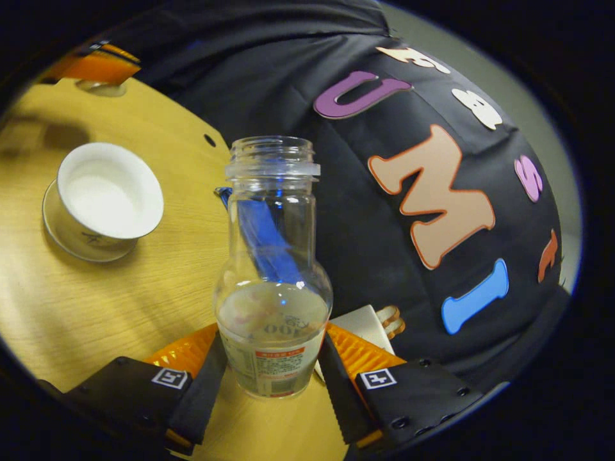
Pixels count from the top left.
Q1. What's the distance from my viewpoint to the spot at pixel (252, 84), in cm? No need to be exact. Digits only.
A1. 58

Q2. Give me the depth of the spot at pixel (229, 293). I need it in cm. No need to be exact. Digits only.
A2. 8

Q3. What's the straight distance from the spot at pixel (420, 291) over to the spot at pixel (333, 365), in cm? No need to be exact. Digits only.
A3. 51

Q4. how far is the spot at pixel (261, 323) from the spot at pixel (189, 196) in real life
I need it in cm. No need to be exact. Digits only.
A4. 32

Q5. Say the depth of the spot at pixel (152, 349). I need it in cm. No need to be exact. Digits only.
A5. 10

Q6. What is the distance between the camera and the spot at pixel (261, 323), in cm? No need to be exact. Digits only.
A6. 7

Q7. Please tell me the depth of the spot at pixel (189, 196) as seen from the camera. I need it in cm. No need to be exact. Digits only.
A7. 31

Q8. How far away from the viewer does the spot at pixel (420, 291) sit, in cm? No need to be exact. Digits only.
A8. 48

